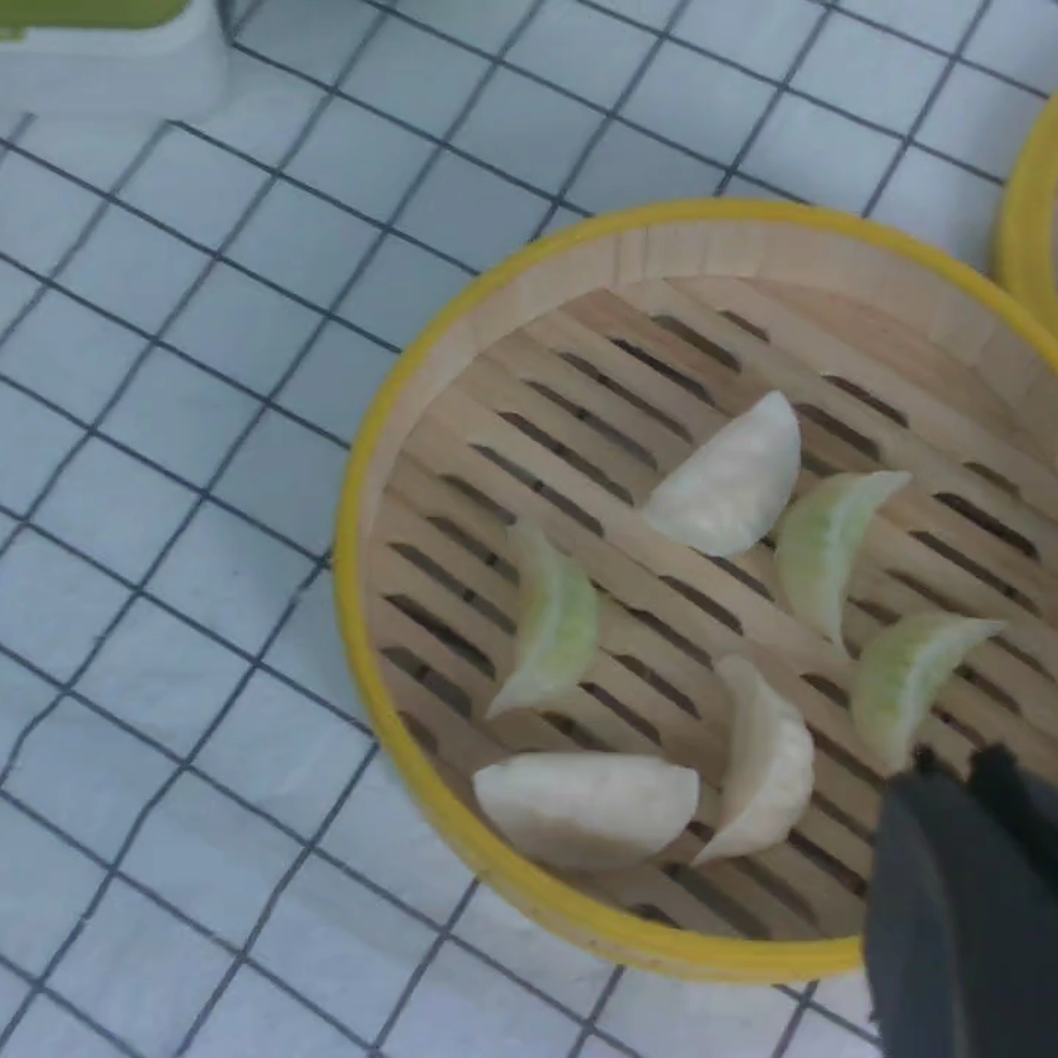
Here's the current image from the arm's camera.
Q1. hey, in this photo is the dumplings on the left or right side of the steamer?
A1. right

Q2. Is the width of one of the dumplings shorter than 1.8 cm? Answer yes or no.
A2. No.

